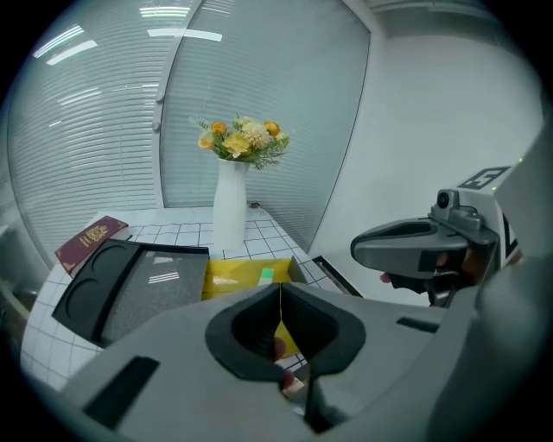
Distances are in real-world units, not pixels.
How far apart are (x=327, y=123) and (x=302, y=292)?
35.87 inches

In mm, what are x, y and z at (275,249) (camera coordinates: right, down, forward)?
(-8, 91, 401)

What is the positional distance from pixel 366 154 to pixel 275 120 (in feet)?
2.243

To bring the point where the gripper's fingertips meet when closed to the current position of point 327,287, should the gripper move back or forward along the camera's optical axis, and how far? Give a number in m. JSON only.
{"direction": "forward", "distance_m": 0.194}

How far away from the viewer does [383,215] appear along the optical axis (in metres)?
0.756

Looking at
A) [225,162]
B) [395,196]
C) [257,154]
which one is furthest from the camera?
[395,196]

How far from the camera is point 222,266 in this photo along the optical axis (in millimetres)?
264

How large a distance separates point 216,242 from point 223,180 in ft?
0.564

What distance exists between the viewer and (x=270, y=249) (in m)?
0.396

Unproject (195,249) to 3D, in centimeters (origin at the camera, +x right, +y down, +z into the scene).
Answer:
(-16.1, 5.7, 22.9)

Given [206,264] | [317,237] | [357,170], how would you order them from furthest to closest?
[317,237], [357,170], [206,264]

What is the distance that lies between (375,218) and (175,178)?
1181 mm

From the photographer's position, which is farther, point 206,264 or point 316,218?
point 316,218

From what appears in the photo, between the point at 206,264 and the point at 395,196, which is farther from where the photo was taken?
the point at 395,196

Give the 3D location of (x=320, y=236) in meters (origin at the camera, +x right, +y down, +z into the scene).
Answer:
(0.394, 0.150, 1.178)

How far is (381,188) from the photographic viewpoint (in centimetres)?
74.0

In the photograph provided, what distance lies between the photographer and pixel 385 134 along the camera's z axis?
633 millimetres

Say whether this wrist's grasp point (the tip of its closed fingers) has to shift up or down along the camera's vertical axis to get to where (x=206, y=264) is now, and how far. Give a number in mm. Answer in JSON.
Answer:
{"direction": "down", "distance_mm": 30}

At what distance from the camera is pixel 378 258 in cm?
9.8

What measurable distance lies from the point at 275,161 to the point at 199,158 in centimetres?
36.2

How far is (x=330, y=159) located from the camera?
823 millimetres

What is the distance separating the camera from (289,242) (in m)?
0.449

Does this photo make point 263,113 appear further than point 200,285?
Yes

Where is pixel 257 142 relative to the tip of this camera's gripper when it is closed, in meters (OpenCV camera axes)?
(-0.051, -0.214, 0.133)

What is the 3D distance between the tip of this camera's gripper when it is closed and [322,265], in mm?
1423

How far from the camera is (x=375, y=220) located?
0.801 m

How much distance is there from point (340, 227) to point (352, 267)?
395 mm
